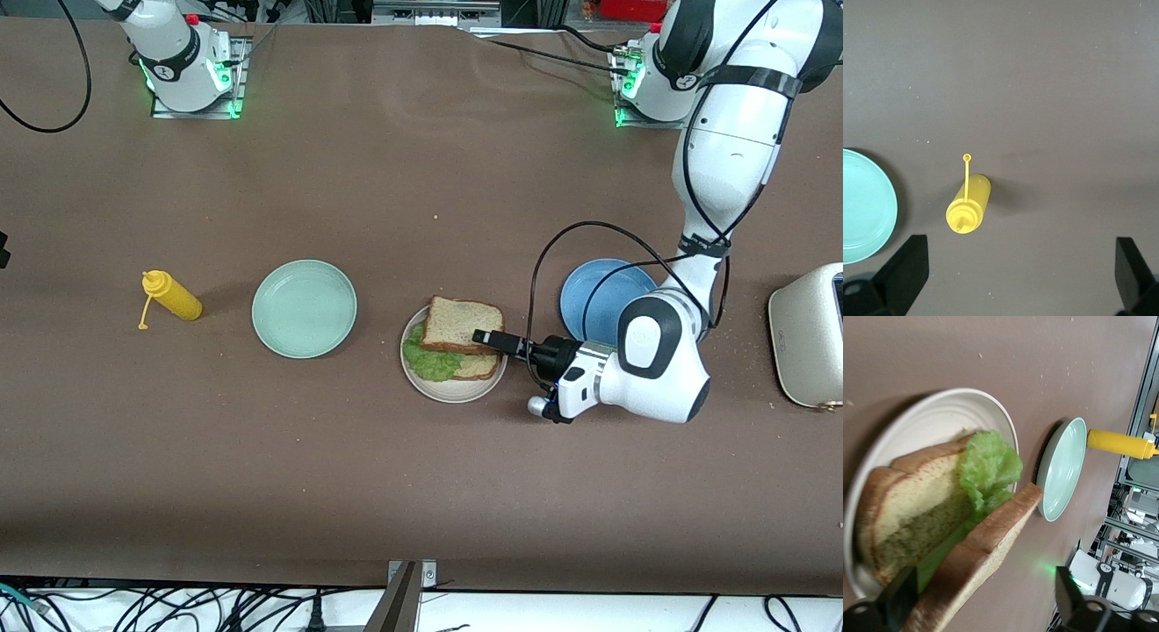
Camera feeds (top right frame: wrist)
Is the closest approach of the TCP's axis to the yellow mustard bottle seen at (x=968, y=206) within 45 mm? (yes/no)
no
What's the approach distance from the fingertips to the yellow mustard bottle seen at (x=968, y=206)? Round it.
24 cm
